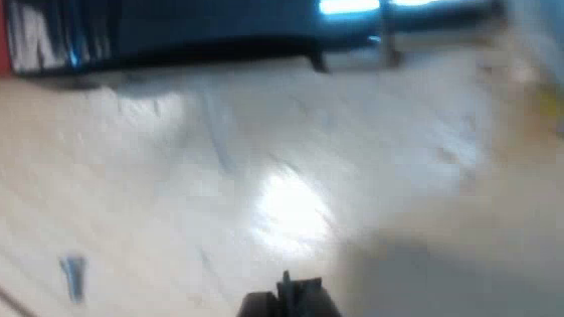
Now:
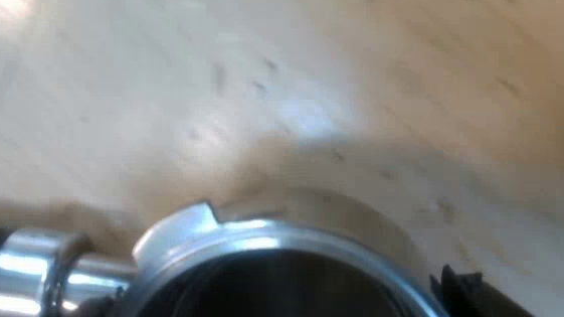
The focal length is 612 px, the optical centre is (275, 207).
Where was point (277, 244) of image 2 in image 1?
out of view
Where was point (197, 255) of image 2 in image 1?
out of view
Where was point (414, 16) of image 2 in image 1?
out of view
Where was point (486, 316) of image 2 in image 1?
on the gripper
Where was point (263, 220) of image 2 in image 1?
out of view
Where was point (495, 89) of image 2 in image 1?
out of view
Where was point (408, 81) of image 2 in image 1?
out of view
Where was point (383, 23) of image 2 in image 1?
out of view
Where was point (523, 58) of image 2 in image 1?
out of view
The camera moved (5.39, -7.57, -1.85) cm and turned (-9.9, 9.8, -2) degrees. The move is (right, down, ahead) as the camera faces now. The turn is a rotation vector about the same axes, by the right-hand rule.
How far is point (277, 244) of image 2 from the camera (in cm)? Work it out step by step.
Same point in image 1: out of view, so can't triangulate
Depth: about 9.5 cm
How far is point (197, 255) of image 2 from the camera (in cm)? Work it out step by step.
Same point in image 1: out of view, so can't triangulate
Depth: about 9.5 cm
